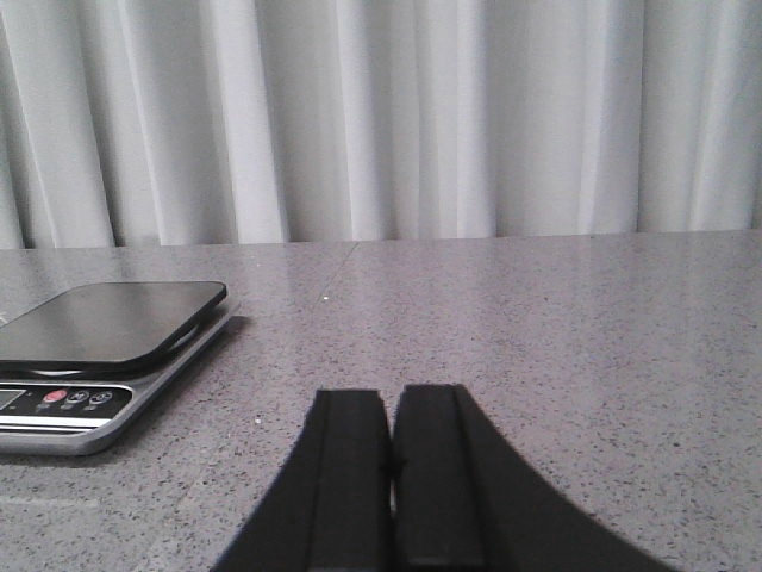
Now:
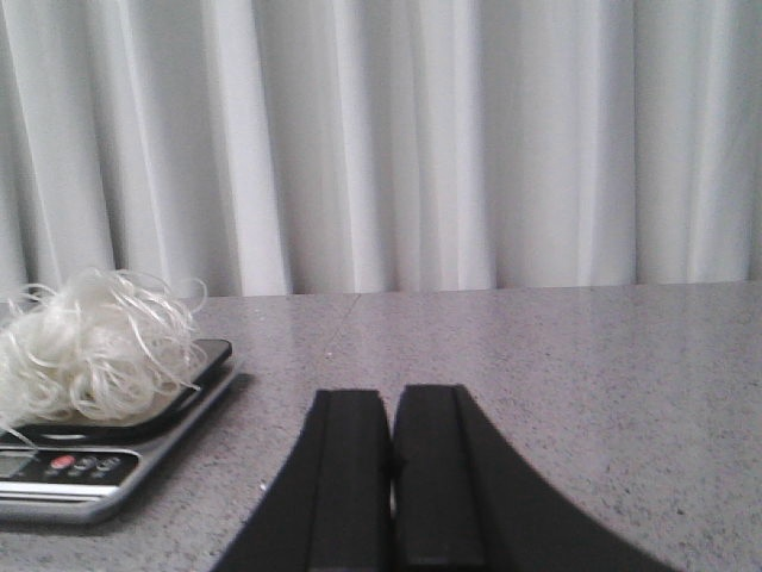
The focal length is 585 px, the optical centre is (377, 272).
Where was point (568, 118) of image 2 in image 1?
[573, 59]
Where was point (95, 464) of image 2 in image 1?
[88, 398]
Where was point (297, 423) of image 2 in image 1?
[293, 363]
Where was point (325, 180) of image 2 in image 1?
[322, 125]
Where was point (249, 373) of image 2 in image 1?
[245, 316]
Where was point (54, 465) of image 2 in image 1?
[46, 399]
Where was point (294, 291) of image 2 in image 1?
[291, 238]
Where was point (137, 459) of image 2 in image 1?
[130, 394]
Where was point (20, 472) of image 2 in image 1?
[12, 405]
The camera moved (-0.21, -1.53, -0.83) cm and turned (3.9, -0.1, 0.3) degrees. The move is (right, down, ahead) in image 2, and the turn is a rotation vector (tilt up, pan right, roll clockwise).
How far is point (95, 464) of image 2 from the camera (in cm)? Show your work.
In image 1: (88, 398)
Lens distortion: small
With the camera's turn undone = (88, 398) rotated by (-3.9, 0.1, -0.3) degrees = (85, 442)
Disparity in y = 442 - 464 = -22 px
Pixels from centre = 442 - 272 = 170 px
Depth = (focal length · move down - pixels from centre · move ahead) / disparity = (585 · (-1.53) - 170 · (-0.83)) / (-22) = (-895.05 - (-141.1)) / (-22) = -753.95 / (-22) = 34.3 cm
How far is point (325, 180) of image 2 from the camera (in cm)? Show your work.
In image 1: (322, 125)
Lens distortion: small
With the camera's turn undone = (322, 125) rotated by (-3.9, 0.1, -0.3) degrees = (323, 167)
Disparity in y = 167 - 180 = -13 px
Pixels from centre = 167 - 272 = -105 px
Depth = (focal length · move down - pixels from centre · move ahead) / disparity = (585 · (-1.53) - (-105) · (-0.83)) / (-13) = (-895.05 - 87.15) / (-13) = -982.2 / (-13) = 75.6 cm
